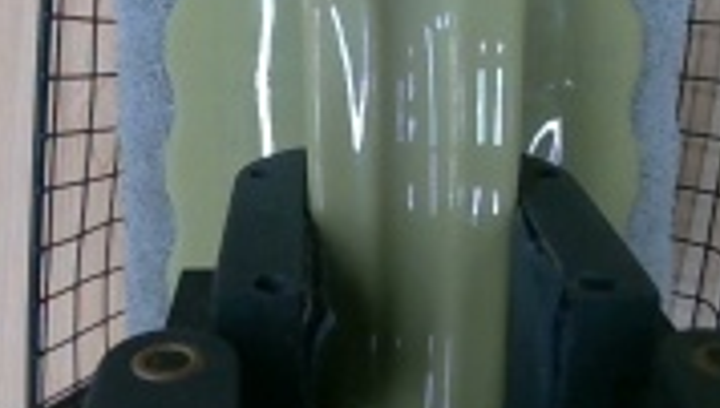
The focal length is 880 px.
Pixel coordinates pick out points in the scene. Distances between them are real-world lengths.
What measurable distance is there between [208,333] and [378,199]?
22 millimetres

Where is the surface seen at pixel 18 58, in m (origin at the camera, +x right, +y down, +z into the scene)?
(-0.115, -0.049, 0.285)

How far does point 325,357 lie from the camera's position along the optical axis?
8.9 centimetres

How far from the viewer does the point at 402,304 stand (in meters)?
0.089

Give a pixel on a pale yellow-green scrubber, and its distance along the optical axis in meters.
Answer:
(402,94), 0.088 meters

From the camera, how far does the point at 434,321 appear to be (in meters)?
0.089

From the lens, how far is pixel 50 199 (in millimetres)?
276

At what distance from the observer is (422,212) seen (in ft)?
0.290

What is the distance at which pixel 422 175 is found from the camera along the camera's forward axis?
88 millimetres

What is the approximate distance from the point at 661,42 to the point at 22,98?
226mm

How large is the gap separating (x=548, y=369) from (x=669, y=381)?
1.1 centimetres

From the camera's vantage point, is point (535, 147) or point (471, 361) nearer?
point (471, 361)

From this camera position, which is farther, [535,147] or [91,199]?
[91,199]

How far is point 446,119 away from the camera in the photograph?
0.087 metres

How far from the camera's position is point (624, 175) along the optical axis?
11.8cm

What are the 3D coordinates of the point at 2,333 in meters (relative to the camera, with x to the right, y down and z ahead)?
(-0.129, 0.046, 0.308)

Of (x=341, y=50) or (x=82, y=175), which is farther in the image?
(x=82, y=175)
